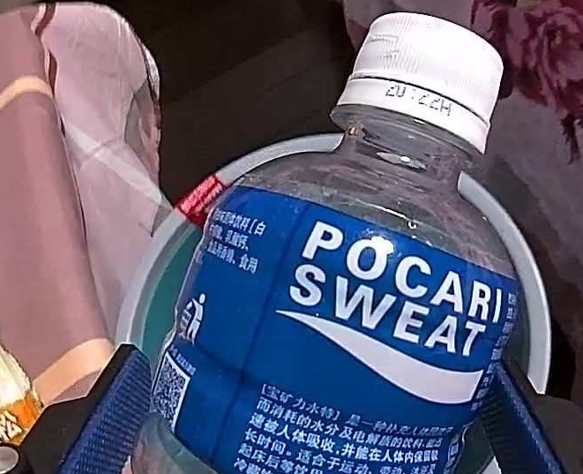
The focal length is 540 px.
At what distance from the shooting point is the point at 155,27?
1.104 m

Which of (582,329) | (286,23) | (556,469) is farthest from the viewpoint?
(286,23)

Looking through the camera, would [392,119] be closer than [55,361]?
Yes

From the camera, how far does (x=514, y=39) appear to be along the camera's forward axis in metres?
0.271

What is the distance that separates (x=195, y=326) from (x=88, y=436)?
27 mm

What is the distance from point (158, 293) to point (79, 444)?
24.1 centimetres

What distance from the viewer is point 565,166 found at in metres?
0.287

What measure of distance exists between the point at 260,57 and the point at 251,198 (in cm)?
97.1

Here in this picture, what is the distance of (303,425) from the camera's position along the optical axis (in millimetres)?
83

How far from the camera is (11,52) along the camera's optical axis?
0.363m

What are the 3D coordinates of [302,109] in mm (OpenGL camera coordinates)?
(19, 223, -929)

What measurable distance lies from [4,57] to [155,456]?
0.376 meters

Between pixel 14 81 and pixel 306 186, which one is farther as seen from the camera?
pixel 14 81

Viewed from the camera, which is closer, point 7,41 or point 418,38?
point 418,38

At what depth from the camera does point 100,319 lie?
25.9 cm

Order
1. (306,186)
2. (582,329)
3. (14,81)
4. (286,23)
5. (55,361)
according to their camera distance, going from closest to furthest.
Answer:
(306,186), (55,361), (14,81), (582,329), (286,23)

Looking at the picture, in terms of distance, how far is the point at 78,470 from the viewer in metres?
0.078

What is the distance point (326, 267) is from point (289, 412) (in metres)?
0.024

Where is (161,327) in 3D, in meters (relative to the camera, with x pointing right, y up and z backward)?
(-0.078, -0.055, -0.319)

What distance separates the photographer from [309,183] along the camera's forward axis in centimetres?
9.3

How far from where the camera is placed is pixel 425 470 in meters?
0.091

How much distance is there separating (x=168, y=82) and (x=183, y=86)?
3.8cm

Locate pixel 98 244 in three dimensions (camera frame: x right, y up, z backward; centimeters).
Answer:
(-13.0, -0.5, -35.0)
